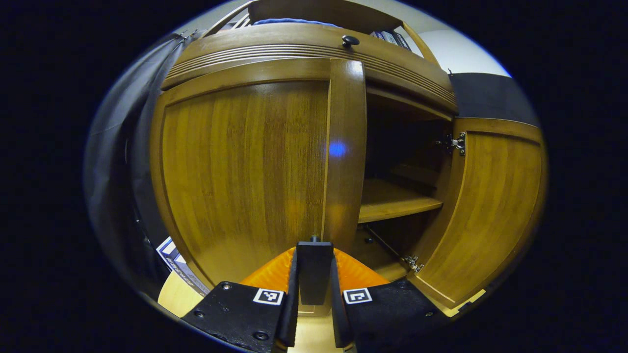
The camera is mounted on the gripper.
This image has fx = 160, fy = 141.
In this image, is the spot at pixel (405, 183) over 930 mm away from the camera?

No

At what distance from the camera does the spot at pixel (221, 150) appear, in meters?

Somewhere near 0.135 m.

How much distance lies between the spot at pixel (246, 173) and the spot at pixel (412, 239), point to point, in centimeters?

Looks like 44.2 cm.

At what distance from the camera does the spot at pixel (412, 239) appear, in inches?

Approximately 13.6 in.

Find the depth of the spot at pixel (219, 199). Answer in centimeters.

Maybe 15.2 cm.

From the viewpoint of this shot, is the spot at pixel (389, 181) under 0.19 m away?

No

